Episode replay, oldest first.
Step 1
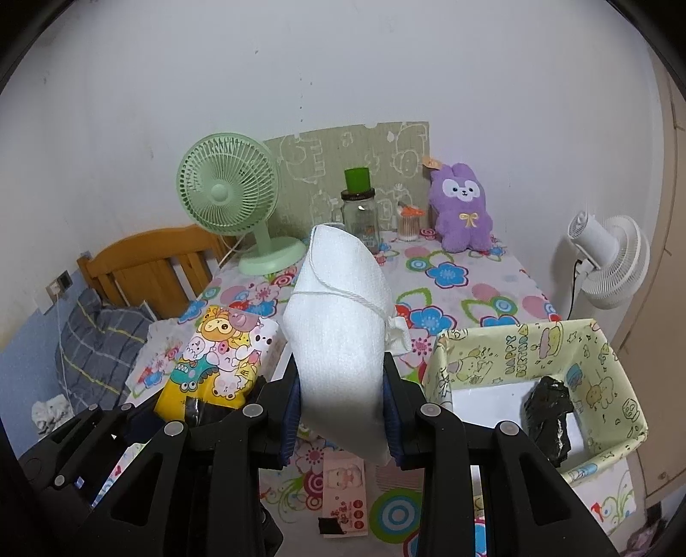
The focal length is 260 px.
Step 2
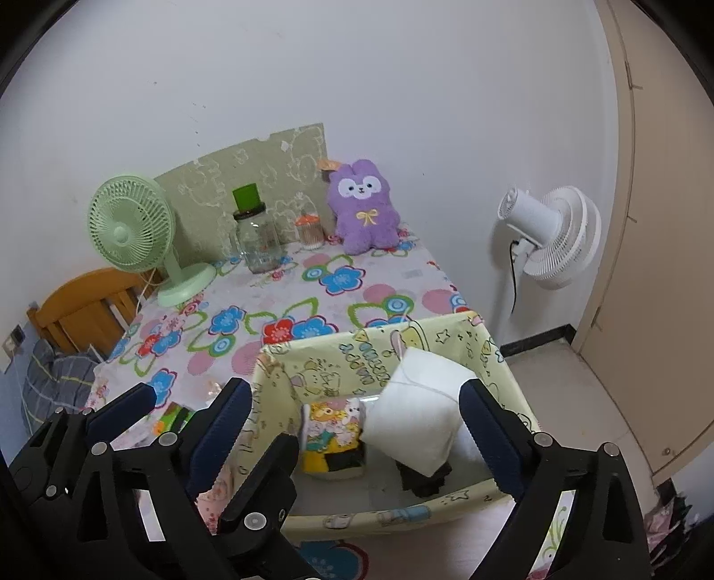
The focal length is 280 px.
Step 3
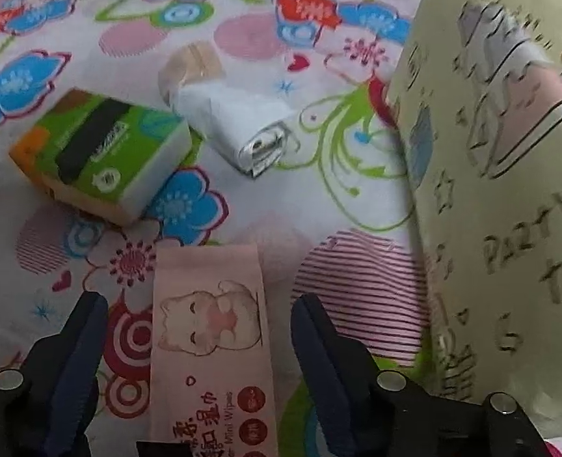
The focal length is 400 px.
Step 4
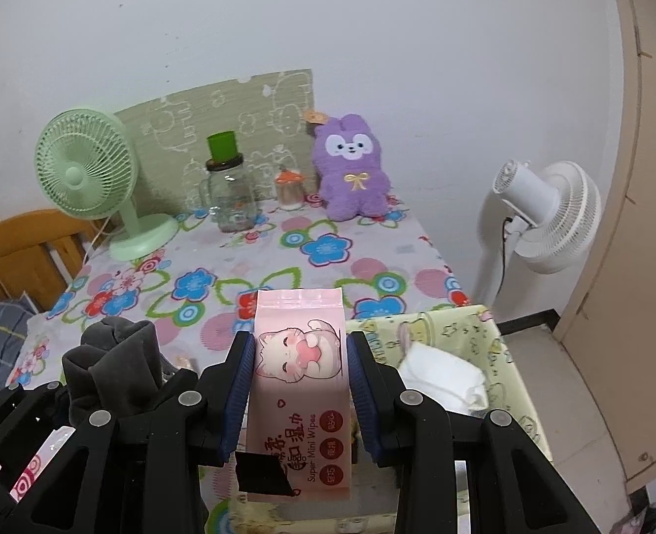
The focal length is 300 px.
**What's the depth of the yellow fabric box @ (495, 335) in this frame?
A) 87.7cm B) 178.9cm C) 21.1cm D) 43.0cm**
C

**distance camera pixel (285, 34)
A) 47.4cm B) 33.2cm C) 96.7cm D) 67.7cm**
A

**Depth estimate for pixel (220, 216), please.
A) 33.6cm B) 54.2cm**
B

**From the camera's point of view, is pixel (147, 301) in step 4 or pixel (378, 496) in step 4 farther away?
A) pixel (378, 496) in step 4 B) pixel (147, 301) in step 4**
B

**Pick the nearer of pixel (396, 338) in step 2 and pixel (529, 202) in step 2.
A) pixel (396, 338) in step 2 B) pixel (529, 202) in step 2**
A

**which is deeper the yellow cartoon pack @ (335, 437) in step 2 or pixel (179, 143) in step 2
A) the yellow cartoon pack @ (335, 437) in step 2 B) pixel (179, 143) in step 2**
B

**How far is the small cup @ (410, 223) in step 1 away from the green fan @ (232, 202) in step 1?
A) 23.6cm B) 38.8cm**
B

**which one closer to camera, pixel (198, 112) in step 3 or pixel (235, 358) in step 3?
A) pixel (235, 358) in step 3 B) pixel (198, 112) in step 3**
A

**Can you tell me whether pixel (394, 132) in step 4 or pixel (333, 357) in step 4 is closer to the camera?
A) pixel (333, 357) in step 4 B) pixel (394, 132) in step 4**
A

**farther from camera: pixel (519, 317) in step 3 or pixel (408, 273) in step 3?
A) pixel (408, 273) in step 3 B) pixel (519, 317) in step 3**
A

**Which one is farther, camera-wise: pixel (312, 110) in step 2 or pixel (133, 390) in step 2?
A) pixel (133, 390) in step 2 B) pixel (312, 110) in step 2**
B

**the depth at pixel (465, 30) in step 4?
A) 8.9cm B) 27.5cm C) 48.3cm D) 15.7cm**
C

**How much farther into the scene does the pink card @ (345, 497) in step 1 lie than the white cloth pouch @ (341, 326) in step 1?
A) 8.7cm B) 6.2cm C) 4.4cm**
A

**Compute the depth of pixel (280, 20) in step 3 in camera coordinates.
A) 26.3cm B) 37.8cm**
A

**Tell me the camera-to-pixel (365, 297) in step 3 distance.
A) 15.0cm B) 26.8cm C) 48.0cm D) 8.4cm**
A

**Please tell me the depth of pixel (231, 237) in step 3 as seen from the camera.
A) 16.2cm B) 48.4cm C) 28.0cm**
A

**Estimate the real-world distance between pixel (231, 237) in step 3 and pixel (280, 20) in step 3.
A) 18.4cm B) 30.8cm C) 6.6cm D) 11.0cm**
A

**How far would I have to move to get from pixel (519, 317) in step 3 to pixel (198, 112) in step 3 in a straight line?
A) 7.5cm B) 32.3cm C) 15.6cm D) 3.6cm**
C

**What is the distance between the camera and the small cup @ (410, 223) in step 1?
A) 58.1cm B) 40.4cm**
A

